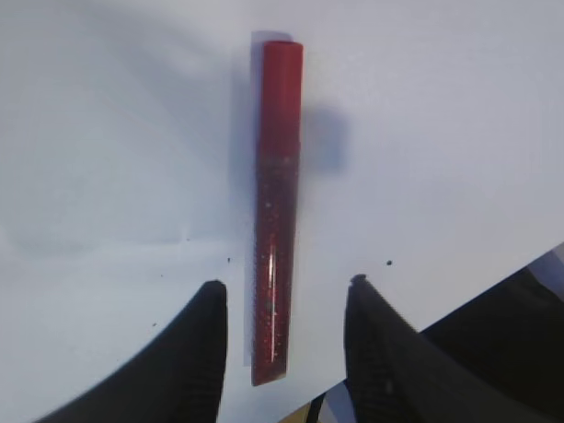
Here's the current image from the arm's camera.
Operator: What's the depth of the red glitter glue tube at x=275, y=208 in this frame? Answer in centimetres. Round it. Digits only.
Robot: 14
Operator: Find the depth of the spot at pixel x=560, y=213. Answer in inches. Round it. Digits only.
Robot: 7
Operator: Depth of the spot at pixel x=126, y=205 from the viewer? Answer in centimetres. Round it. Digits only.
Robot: 15
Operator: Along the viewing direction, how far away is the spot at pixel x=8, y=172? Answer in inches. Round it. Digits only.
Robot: 5
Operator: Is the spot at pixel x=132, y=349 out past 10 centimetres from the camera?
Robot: yes
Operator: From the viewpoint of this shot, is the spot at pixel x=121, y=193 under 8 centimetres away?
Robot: no
